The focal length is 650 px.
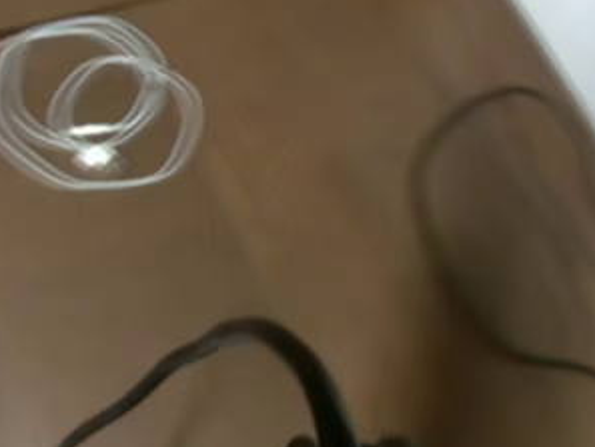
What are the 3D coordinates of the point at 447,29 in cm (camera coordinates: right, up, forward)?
(14.2, 18.3, 60.8)

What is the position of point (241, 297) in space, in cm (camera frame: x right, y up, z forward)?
(-3.9, -5.3, 47.1)

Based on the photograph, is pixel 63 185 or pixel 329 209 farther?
pixel 329 209

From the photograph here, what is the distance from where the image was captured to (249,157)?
1.678 ft

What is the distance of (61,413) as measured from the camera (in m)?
0.418

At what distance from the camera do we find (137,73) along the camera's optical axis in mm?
515

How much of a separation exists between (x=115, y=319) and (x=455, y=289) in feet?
0.845

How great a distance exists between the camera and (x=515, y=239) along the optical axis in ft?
1.780

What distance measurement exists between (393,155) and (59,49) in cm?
27.2

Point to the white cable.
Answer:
(97, 147)

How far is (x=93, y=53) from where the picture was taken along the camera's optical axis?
1.682ft

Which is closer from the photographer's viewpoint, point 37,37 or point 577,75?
point 37,37

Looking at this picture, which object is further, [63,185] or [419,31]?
[419,31]

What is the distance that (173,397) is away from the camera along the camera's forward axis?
436mm

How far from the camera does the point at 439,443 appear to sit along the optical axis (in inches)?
18.31

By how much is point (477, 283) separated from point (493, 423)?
11.1cm

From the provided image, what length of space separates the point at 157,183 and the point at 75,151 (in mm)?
61

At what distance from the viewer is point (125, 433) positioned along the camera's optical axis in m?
0.422
